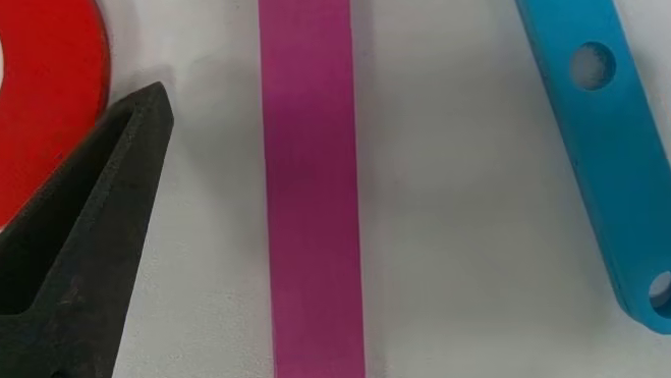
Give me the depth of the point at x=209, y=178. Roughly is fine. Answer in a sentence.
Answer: The distance from the camera to the point at x=209, y=178 is 14 cm.
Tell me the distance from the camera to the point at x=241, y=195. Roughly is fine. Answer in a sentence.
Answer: The distance from the camera to the point at x=241, y=195 is 14 cm.
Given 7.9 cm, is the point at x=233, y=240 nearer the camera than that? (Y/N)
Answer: N.
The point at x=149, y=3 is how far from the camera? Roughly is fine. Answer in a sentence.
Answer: From the lens, the point at x=149, y=3 is about 13 cm away.
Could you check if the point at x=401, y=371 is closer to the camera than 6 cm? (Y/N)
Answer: N.
